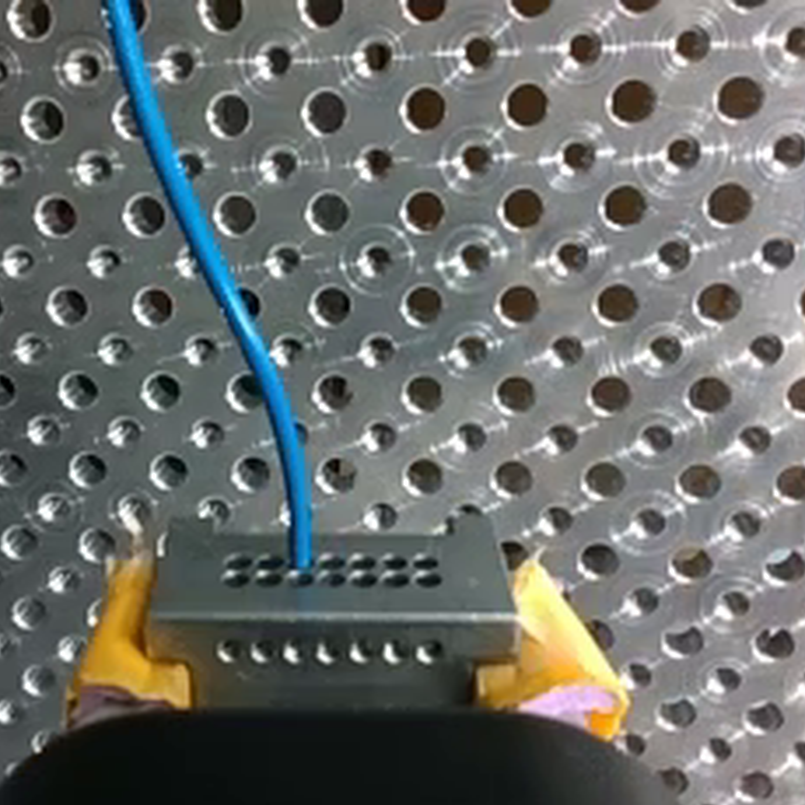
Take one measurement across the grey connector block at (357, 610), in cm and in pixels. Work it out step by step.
Physical size ≈ 4.3 cm
Endpoints: (152, 610), (516, 610)
Size in the image = 516 − 152 = 364 px
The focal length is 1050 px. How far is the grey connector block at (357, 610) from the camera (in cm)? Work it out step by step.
Distance from the camera = focal length × physical size / size in the image = 1050 × 4.3 / 364 = 12.4 cm
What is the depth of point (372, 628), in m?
0.124
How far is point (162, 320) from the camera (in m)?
0.239
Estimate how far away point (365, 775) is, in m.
0.084
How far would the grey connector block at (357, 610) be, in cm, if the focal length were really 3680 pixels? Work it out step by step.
Distance from the camera = focal length × physical size / size in the image = 3680 × 4.3 / 364 = 43.5 cm
